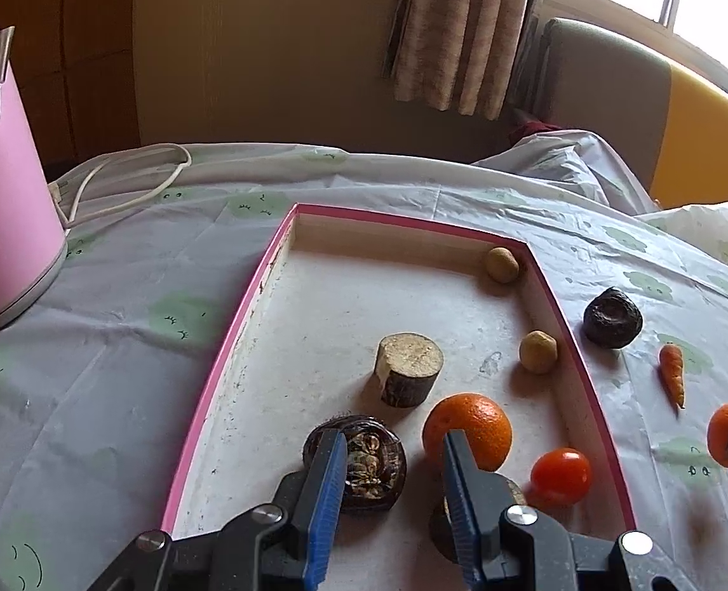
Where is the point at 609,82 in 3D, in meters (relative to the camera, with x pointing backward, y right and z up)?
(-0.805, 0.653, 0.614)

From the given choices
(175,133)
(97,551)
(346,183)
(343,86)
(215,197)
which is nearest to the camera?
(97,551)

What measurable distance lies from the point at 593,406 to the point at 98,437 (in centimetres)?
26.1

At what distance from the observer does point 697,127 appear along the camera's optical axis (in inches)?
30.80

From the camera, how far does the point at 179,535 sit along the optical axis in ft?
0.370

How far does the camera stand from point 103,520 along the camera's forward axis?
12.7 centimetres

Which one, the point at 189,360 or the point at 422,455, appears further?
the point at 189,360

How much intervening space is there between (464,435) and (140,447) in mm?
153

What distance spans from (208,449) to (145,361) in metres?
0.082

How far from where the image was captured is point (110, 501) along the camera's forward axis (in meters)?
0.135

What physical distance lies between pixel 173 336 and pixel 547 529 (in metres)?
0.219

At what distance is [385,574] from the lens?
126 mm

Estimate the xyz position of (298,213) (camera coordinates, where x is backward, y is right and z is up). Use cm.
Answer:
(-29.1, -5.0, 6.3)

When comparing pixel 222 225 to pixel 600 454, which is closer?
pixel 600 454

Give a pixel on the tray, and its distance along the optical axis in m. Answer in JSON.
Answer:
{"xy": [586, 388], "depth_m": 0.182}

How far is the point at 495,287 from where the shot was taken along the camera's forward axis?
0.286 meters

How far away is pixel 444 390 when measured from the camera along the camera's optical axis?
20.5 cm

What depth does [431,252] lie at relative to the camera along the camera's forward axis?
29.9cm
